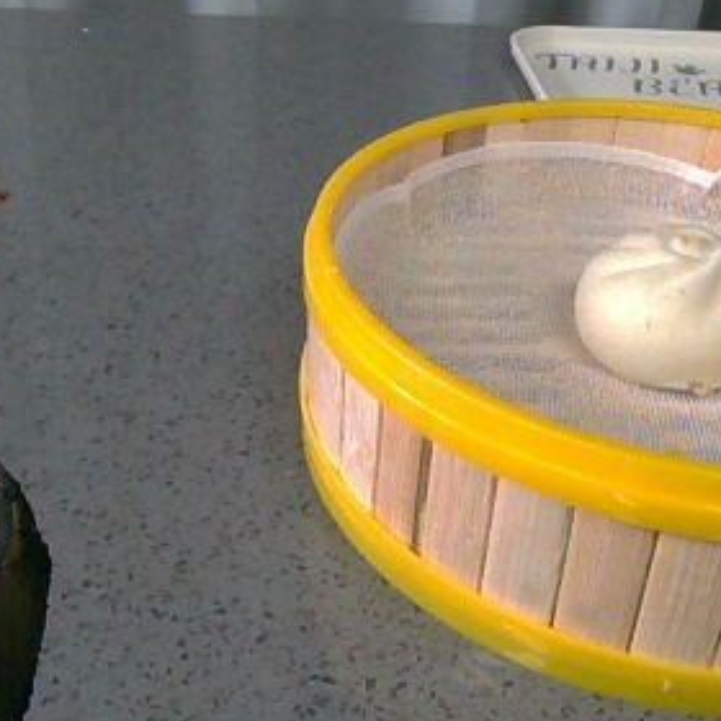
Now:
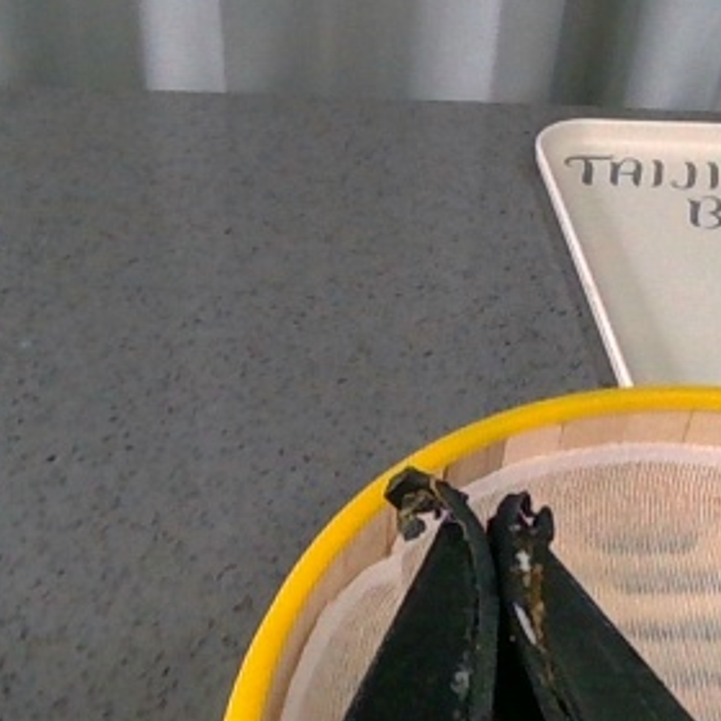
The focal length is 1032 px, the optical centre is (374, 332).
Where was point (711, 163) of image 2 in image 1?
[653, 58]
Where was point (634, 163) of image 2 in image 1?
[590, 58]
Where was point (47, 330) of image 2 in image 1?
[134, 143]
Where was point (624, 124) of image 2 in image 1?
[582, 30]
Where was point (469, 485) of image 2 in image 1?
[459, 154]
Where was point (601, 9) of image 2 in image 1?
out of view
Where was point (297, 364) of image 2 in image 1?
[327, 162]
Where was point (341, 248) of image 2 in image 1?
[357, 104]
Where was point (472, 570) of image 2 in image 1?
on the gripper
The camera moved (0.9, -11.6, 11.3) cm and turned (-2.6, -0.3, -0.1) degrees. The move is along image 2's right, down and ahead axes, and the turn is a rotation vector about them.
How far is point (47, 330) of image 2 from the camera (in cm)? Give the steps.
Same point in image 1: (134, 143)
Lens distortion: small
Without the rotation = (134, 143) rotated by (2.6, 0.3, 0.1) degrees = (138, 94)
Shift in y = 94 − 330 = -236 px
Pixels from centre = 94 − 332 = -238 px
Depth = (focal length × move down − pixels from centre × move ahead) ÷ shift = (1032 × (-11.6) − (-238) × 11.3) ÷ (-236) = (-11971.2 − (-2689.4)) ÷ (-236) = -9281.8 ÷ (-236) = 39.3 cm
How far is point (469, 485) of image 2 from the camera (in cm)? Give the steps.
Same point in image 1: (459, 154)
Lens distortion: small
Without the rotation = (459, 154) rotated by (2.6, 0.3, 0.1) degrees = (466, 105)
Shift in y = 105 − 485 = -380 px
Pixels from centre = 105 − 332 = -227 px
Depth = (focal length × move down − pixels from centre × move ahead) ÷ shift = (1032 × (-11.6) − (-227) × 11.3) ÷ (-380) = (-11971.2 − (-2565.1)) ÷ (-380) = -9406.1 ÷ (-380) = 24.8 cm
